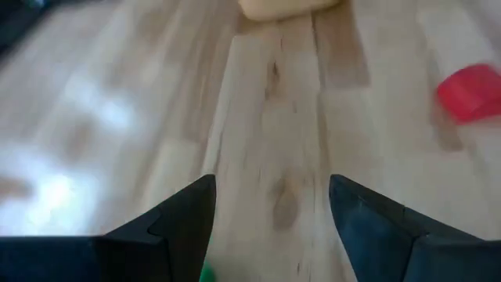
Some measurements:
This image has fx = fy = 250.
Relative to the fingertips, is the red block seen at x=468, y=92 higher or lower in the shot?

higher

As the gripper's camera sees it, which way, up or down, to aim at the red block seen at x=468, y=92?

up

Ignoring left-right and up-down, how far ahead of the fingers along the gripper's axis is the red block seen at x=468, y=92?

around 6.1 centimetres

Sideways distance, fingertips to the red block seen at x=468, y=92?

right by 12.4 centimetres

